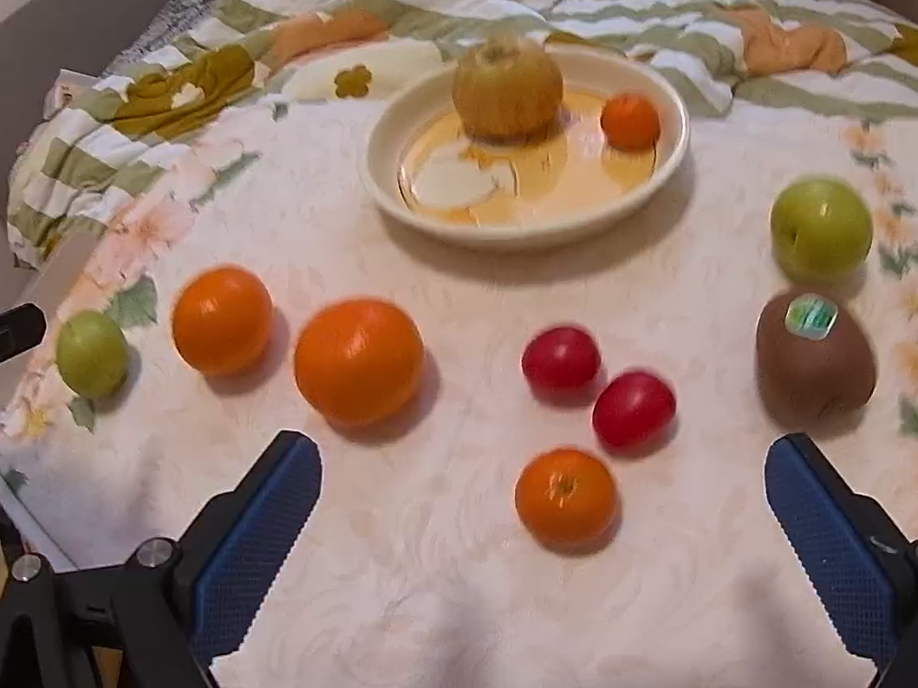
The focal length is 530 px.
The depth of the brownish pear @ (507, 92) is 30.8 cm.
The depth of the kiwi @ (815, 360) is 18.6 cm.
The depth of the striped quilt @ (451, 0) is 89.1 cm.
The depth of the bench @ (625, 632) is 16.4 cm.
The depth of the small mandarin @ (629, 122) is 30.8 cm.
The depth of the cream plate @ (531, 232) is 24.6 cm.
